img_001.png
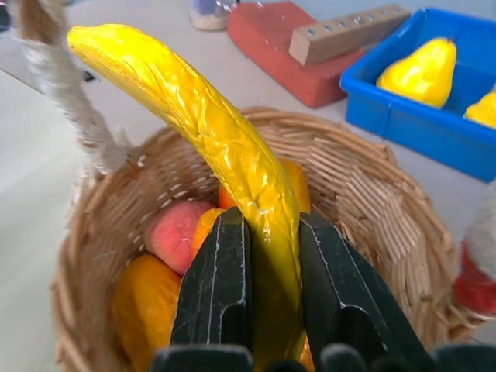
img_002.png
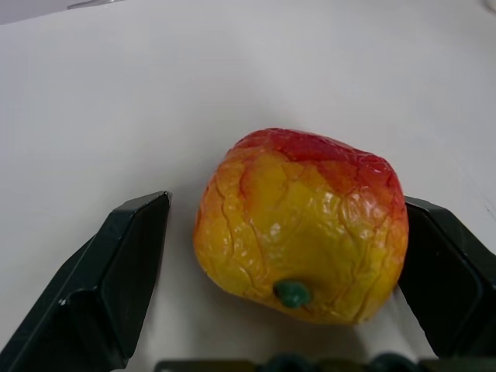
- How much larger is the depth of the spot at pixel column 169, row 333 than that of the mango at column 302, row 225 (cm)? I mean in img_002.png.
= 2.1
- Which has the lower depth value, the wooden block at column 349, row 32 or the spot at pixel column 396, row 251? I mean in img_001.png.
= spot at pixel column 396, row 251
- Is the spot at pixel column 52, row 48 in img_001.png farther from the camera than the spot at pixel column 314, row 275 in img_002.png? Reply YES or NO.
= YES.
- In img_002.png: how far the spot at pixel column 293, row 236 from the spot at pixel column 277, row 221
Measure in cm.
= 0.5
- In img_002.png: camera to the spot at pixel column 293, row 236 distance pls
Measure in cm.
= 6.5
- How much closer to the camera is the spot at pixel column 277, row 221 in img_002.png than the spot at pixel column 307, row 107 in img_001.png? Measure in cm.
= 32.2
